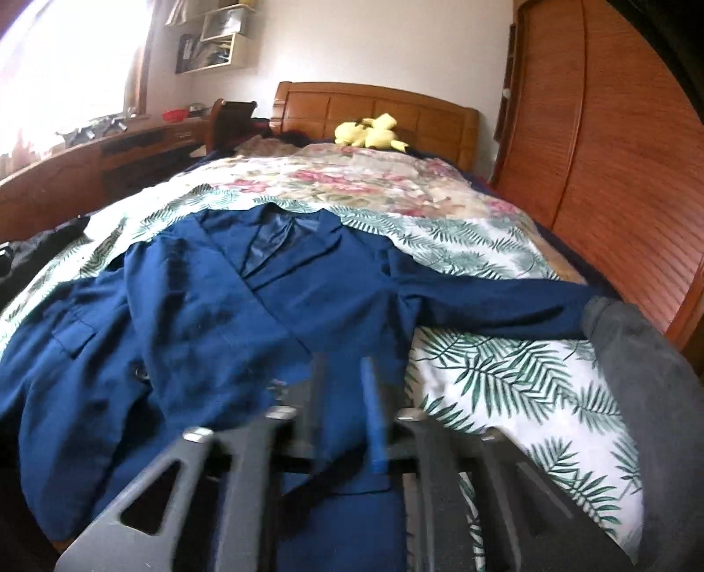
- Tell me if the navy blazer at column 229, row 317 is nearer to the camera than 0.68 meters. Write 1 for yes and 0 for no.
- 1
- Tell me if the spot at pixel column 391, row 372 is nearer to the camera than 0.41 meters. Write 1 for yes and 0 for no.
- 1
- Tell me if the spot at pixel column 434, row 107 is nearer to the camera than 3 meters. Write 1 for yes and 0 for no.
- 1
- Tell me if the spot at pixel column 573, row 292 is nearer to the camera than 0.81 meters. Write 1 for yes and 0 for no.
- 1
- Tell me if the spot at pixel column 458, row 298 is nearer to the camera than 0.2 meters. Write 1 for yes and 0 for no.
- 0
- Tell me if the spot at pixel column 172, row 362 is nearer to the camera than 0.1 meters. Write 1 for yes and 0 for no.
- 0
